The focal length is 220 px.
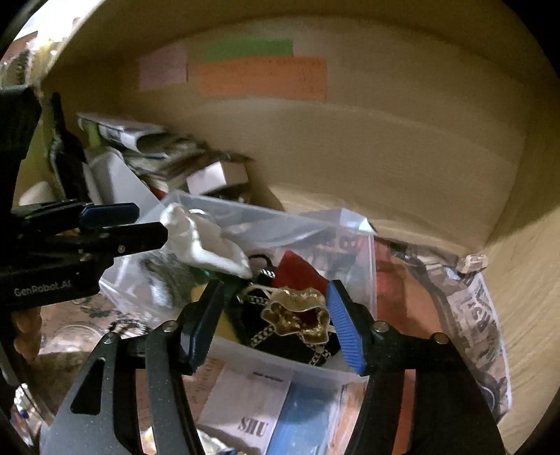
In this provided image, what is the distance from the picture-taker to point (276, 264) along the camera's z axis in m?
0.28

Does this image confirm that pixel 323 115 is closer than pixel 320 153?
Yes

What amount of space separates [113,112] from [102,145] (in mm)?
180

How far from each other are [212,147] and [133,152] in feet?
0.46

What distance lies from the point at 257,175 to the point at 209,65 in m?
0.21

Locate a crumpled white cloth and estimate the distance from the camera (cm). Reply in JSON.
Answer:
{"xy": [203, 242], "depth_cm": 20.4}

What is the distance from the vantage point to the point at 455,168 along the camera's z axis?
0.21 meters

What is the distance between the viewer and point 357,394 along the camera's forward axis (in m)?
0.15

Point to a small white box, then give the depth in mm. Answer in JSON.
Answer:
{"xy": [217, 174], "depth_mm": 292}

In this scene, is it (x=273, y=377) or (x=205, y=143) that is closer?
(x=273, y=377)

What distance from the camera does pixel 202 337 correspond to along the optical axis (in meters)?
0.07

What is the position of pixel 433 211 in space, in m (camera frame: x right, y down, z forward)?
(0.236, -0.031, 0.259)

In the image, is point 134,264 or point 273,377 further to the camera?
point 134,264

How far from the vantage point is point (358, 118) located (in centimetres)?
23.9

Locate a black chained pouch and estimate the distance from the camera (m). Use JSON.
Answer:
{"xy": [297, 315], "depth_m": 0.156}

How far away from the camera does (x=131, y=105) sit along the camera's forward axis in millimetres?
351

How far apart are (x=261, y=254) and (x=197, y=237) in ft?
0.32

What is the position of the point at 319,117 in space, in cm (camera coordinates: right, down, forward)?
(5.9, -15.4, 26.0)

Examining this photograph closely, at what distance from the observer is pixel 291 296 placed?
155 mm

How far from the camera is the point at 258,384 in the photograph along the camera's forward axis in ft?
0.52

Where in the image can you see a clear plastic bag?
(290, 224)
